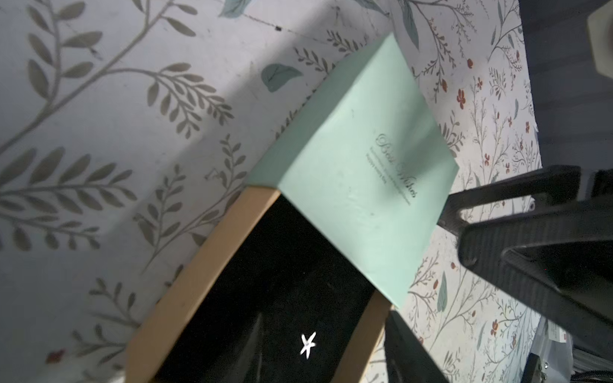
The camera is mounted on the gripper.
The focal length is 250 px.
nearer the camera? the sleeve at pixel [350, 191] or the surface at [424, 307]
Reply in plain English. In the depth comparison of the sleeve at pixel [350, 191] and the surface at [424, 307], the closer one is the sleeve at pixel [350, 191].
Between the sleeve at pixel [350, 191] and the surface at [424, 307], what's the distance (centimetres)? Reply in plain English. The sleeve at pixel [350, 191] and the surface at [424, 307] sit about 16.1 centimetres from each other.
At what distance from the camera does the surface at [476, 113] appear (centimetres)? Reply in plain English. The distance from the camera to the surface at [476, 113] is 24.2 centimetres.
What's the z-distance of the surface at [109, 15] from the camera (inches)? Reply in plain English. The camera is separated from the surface at [109, 15] by 3.4 inches.
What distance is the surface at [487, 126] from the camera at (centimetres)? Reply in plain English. The depth of the surface at [487, 126] is 25.8 centimetres.
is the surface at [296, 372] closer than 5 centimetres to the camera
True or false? false
